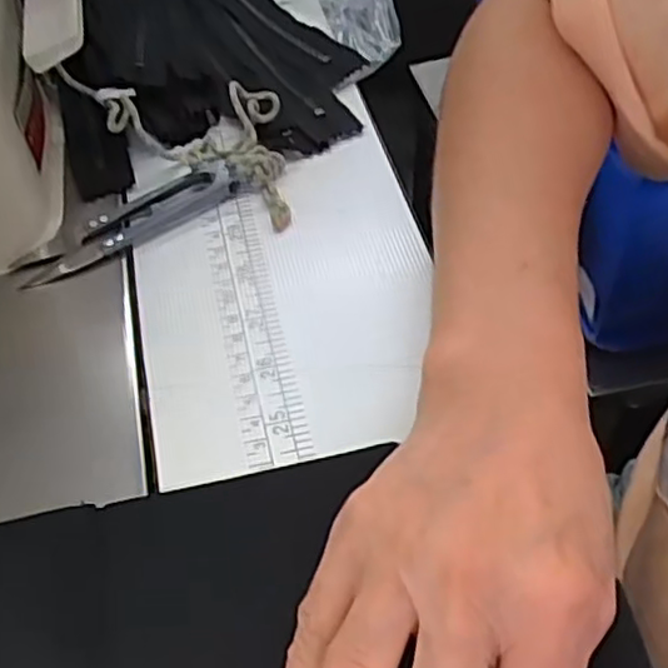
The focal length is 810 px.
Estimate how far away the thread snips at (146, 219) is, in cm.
34.3
